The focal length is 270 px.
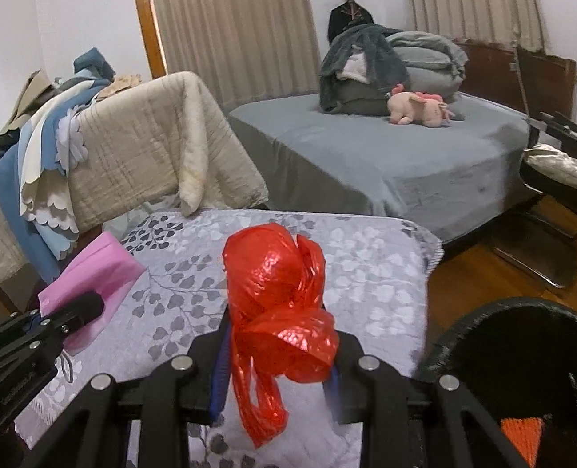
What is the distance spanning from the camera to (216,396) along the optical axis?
0.221 feet

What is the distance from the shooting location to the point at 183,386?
6.8cm

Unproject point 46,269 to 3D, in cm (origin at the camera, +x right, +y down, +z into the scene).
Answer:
(-54.0, 7.3, 42.6)

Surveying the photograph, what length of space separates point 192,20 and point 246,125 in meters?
1.345

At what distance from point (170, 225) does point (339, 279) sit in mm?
373

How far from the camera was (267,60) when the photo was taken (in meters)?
2.192

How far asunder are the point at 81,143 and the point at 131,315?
1.313ft

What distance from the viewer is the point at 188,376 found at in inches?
2.76

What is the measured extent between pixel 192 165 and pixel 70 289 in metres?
0.418

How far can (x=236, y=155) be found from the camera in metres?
0.655

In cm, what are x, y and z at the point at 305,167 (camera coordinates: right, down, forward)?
(6.1, -23.9, 95.7)

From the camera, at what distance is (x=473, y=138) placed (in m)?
0.894

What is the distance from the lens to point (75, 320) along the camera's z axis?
4.76 inches

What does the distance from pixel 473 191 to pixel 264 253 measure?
0.996 meters

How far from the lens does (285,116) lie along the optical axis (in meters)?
1.422

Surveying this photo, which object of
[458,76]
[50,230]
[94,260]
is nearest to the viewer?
[94,260]

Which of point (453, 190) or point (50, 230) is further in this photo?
point (453, 190)

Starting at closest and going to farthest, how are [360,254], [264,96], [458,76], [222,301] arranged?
[222,301] < [360,254] < [458,76] < [264,96]

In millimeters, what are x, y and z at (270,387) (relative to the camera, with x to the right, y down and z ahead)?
(-7, 64, 101)

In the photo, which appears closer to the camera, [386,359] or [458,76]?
[386,359]

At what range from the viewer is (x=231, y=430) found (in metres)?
0.207

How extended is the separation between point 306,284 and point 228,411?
202 millimetres

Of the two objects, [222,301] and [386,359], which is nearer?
[386,359]
